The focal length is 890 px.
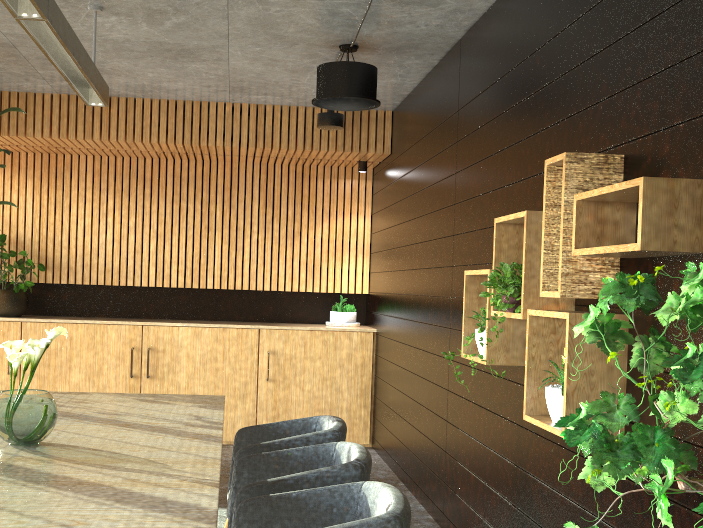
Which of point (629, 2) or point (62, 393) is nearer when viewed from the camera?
point (629, 2)

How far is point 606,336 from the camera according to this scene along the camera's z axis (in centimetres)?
227

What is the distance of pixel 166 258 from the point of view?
979 cm

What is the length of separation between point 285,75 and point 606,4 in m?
4.11

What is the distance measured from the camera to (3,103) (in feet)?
27.9

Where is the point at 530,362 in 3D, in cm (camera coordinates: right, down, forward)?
(79, 44, 395)

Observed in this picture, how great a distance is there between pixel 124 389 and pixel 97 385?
0.28m

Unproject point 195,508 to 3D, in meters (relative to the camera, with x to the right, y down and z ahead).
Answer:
(-0.53, 0.84, 2.98)

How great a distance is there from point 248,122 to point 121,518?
7001 millimetres

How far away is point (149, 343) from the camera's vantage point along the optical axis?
916 cm

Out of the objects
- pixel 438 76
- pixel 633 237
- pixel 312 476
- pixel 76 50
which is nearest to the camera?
pixel 633 237

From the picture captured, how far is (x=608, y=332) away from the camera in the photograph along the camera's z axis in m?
2.26

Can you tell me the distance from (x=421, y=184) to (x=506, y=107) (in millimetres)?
2295

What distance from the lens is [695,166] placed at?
3083 millimetres

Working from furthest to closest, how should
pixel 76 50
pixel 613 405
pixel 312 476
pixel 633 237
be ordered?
pixel 76 50
pixel 312 476
pixel 633 237
pixel 613 405

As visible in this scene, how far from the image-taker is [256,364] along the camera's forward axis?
9300 mm

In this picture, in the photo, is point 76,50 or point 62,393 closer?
point 76,50

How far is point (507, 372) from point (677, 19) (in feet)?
7.53

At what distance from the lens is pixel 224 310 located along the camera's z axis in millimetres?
10070

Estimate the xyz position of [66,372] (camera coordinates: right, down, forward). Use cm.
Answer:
(-296, 113, 904)

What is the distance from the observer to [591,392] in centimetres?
350

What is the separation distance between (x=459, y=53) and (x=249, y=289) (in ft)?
14.9

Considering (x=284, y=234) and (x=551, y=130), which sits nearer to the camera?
(x=551, y=130)
